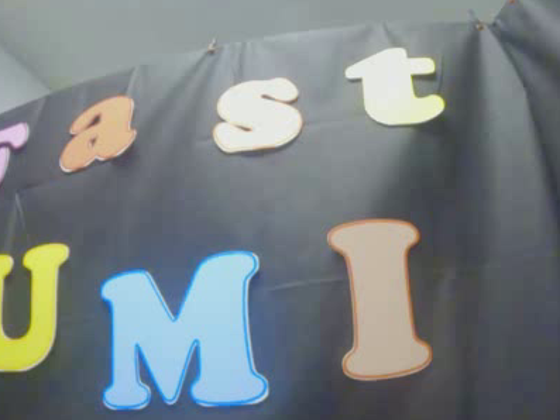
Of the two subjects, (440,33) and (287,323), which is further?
(440,33)

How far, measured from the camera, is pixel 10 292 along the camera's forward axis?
2.796 ft

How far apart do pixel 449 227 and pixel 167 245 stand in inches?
19.71

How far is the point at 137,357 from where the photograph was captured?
70.4 cm

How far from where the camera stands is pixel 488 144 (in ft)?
2.774

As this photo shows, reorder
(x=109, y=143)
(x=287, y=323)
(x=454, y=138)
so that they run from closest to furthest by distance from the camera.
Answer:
1. (x=287, y=323)
2. (x=454, y=138)
3. (x=109, y=143)

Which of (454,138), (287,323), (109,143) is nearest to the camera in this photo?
(287,323)

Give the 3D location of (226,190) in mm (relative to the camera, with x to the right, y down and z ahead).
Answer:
(-99, -45, 880)

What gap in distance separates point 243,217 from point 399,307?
32.8 centimetres

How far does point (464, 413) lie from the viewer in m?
0.595

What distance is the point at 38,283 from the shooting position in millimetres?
836

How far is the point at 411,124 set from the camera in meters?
0.924

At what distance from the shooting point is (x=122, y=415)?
2.141 feet

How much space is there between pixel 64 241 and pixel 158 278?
27.1 cm

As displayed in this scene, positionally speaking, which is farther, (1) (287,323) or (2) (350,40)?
(2) (350,40)

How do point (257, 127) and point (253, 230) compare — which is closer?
point (253, 230)

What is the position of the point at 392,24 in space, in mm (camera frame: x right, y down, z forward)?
(276, -589, 1137)

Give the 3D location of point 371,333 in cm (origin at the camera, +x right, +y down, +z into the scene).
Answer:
(14.2, 21.0, 67.9)

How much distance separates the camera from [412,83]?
3.277ft

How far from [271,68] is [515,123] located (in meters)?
0.564

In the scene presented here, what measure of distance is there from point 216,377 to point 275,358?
0.099 m

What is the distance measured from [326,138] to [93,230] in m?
0.501

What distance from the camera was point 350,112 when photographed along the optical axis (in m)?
0.958
